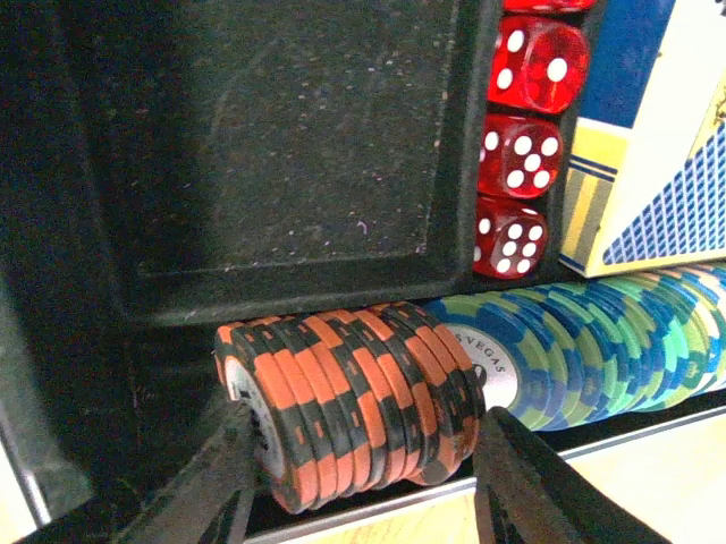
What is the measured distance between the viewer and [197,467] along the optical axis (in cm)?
6.5

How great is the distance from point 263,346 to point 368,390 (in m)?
0.022

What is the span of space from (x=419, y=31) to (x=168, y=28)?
1.94 inches

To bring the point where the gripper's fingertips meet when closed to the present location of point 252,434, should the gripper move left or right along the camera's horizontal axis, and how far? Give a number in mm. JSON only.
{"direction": "left", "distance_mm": 24}

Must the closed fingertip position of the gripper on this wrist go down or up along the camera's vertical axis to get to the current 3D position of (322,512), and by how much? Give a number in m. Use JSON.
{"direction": "down", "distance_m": 0.025}

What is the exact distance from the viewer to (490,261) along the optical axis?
112mm

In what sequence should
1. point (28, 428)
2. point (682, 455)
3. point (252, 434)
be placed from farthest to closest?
point (682, 455)
point (252, 434)
point (28, 428)

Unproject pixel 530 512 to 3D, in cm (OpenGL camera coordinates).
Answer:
(2.6, -3.8, -6.9)

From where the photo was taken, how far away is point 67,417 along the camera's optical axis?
78 millimetres

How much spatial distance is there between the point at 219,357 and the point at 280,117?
54 mm

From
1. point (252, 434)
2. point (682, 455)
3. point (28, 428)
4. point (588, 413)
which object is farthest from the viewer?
point (682, 455)

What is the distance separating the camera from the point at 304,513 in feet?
0.341

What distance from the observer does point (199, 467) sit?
66 millimetres

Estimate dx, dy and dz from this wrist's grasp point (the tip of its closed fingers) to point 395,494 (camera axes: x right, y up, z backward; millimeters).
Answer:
(7, -23, -13)

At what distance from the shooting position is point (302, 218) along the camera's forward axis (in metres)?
0.102

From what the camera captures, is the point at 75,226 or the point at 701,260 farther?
the point at 701,260

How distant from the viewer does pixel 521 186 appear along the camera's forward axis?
0.106 metres

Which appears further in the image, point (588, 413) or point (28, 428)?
point (588, 413)

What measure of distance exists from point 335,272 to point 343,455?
0.042m

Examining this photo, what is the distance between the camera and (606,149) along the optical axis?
10.2 centimetres

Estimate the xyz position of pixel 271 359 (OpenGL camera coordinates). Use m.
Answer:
(-0.017, -0.017, -0.084)

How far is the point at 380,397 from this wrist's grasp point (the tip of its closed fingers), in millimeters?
14

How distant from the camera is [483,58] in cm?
9.4

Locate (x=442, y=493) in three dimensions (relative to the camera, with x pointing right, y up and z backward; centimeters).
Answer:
(2.0, -5.7, -11.2)

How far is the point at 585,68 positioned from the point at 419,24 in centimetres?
4.0

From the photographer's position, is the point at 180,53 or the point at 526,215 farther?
the point at 526,215

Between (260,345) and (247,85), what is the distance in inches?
2.01
